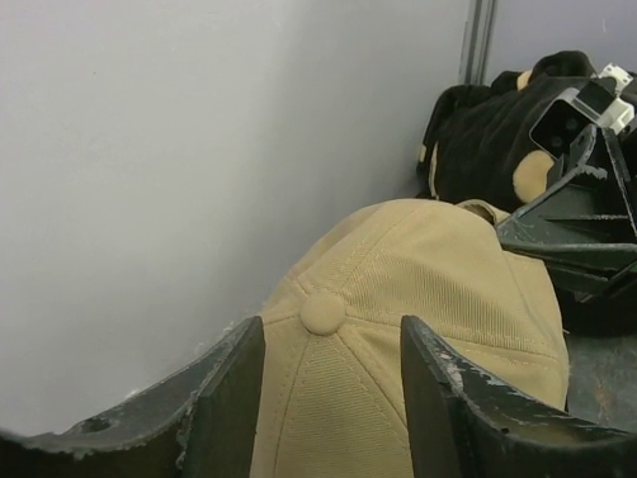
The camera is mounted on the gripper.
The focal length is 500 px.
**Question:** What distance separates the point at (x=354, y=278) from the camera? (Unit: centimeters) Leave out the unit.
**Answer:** 19.5

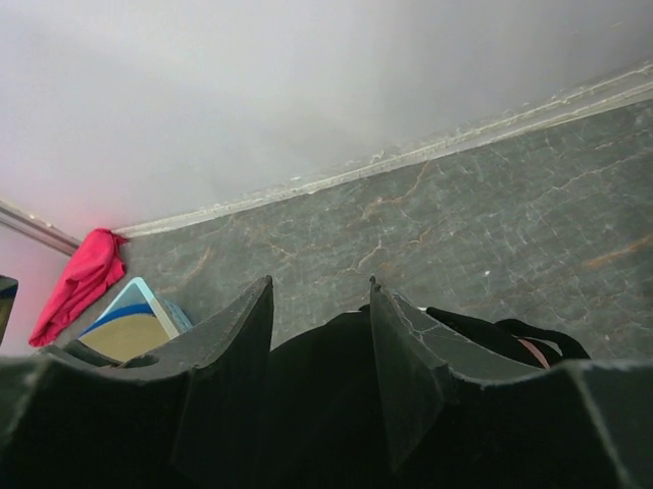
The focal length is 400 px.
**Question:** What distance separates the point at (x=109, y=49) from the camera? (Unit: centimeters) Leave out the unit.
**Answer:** 40.4

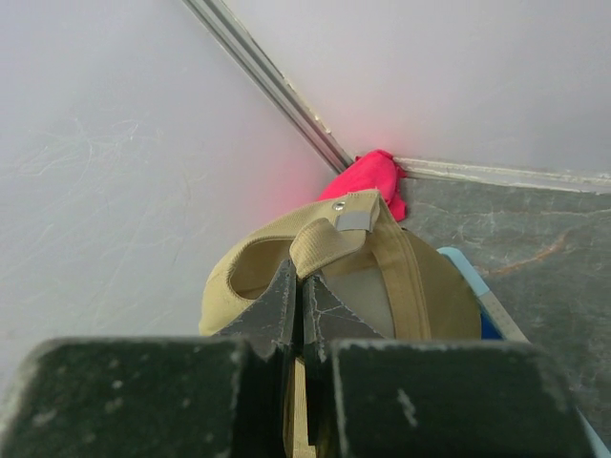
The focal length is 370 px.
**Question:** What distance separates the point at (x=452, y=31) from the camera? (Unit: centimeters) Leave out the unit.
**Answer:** 33.5

